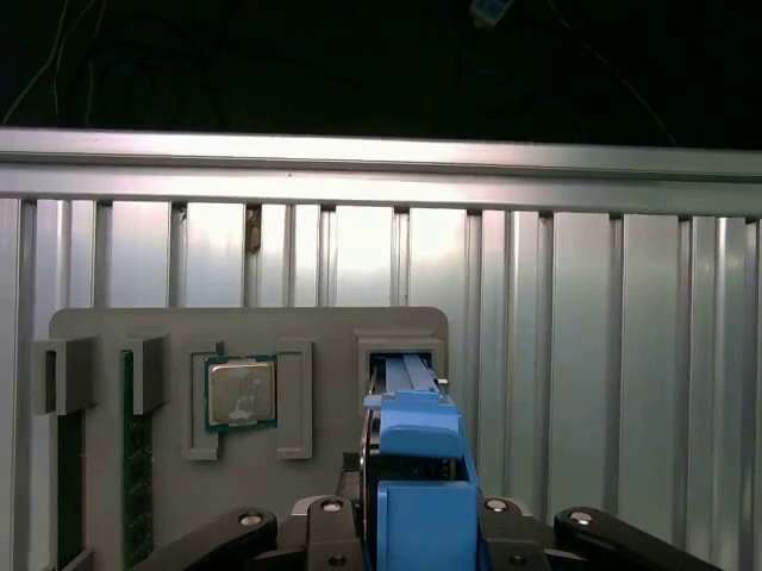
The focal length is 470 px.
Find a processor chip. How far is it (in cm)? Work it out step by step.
Pixel: (239, 383)
Edges: (240, 358), (240, 426)
Apparent span = 426 − 358 = 68 px
Physical span ≈ 3.4 cm
Distance from the camera = focal length × physical span ÷ apparent span = 470 × 3.4 ÷ 68 = 23.5 cm
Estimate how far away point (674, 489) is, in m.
0.26
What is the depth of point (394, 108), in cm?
112.2
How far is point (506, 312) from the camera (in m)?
0.26
